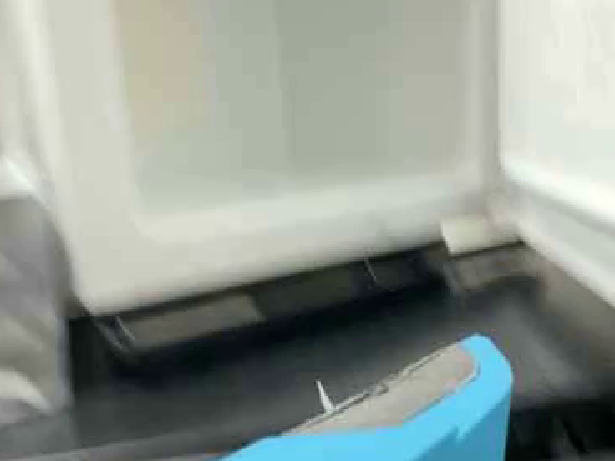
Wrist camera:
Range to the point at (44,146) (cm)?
Somewhere near 38 cm.
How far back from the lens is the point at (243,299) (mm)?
427 mm from the camera.
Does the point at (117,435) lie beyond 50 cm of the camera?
no
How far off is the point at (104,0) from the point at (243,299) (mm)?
approx 172 mm
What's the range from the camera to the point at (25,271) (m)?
0.36 m, roughly.
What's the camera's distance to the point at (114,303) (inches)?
16 in from the camera.
